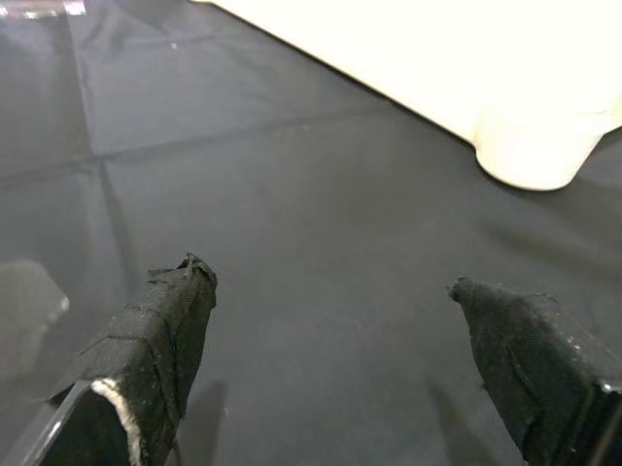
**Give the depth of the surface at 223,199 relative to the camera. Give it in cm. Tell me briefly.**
About 22.1 cm.

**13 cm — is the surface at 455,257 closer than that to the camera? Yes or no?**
No

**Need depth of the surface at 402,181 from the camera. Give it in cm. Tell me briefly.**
Approximately 24.0 cm.

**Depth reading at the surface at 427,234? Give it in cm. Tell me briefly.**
About 20.9 cm.

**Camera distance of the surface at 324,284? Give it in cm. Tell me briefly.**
Its depth is about 18.2 cm.

